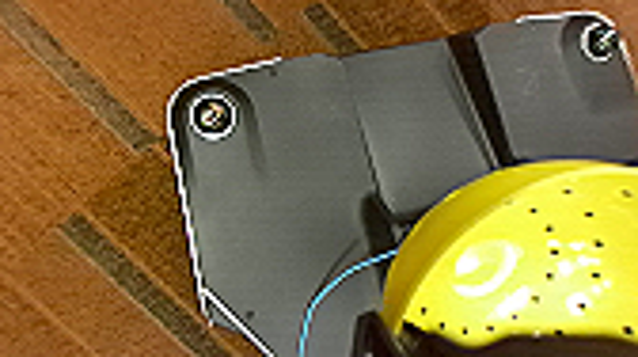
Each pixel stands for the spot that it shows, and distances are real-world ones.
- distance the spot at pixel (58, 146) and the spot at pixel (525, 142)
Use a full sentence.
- A string stretched from the spot at pixel (58, 146) to the spot at pixel (525, 142) would measure 0.777 m.
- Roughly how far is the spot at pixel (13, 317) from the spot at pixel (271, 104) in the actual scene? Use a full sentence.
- The 3D distance between the spot at pixel (13, 317) and the spot at pixel (271, 104) comes to 0.626 m.
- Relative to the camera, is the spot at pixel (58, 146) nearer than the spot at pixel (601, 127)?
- No
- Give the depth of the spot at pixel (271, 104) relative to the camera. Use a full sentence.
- The spot at pixel (271, 104) is at a depth of 0.425 m.
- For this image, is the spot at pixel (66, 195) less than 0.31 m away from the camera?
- No
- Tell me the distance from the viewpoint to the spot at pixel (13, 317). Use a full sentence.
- The spot at pixel (13, 317) is at a depth of 0.616 m.
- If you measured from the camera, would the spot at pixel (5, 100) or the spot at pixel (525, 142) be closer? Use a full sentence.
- The nearer to the camera, of the spot at pixel (5, 100) and the spot at pixel (525, 142), is the spot at pixel (525, 142).
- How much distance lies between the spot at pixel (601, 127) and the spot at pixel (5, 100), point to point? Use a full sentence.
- The spot at pixel (601, 127) and the spot at pixel (5, 100) are 0.978 m apart.
